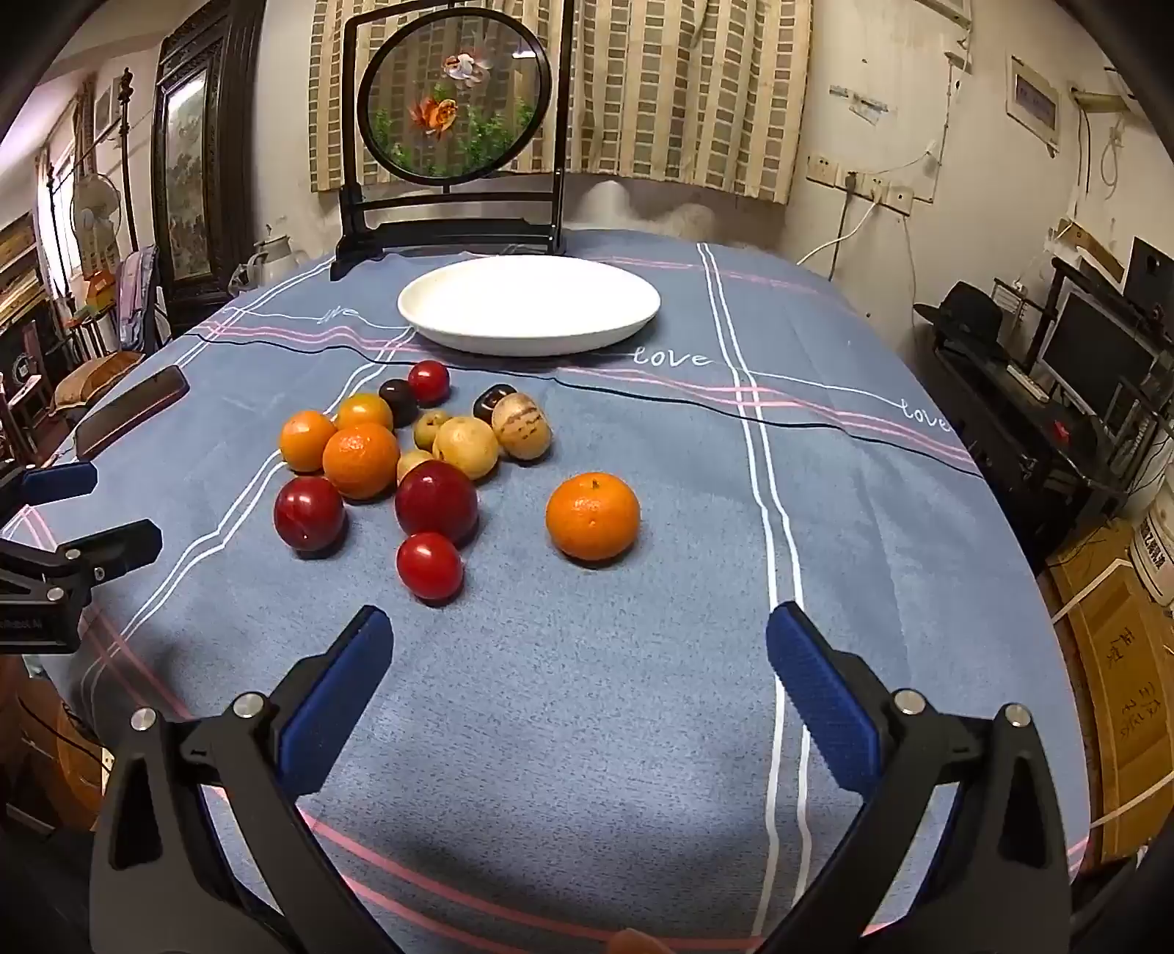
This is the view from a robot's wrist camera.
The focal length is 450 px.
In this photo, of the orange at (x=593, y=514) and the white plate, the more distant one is the white plate.
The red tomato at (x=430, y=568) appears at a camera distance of 18.2 centimeters.
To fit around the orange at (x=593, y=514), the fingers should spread 4.3 centimeters.
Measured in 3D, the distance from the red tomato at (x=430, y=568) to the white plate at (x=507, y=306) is 34.3 centimeters.
